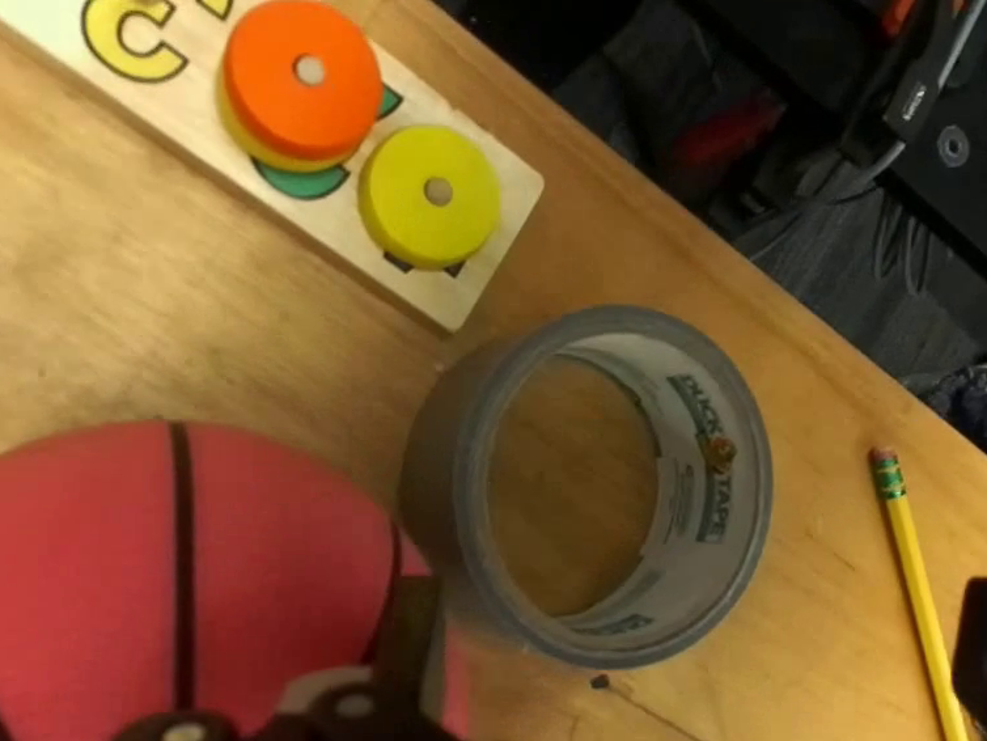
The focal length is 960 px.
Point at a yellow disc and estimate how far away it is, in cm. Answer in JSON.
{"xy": [402, 211], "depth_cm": 24.4}
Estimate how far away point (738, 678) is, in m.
0.310
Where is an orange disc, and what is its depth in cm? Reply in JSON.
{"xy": [276, 92], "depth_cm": 22.2}
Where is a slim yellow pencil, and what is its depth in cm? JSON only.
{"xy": [923, 615], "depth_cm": 33.2}
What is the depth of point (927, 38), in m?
0.421
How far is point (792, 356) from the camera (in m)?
0.319
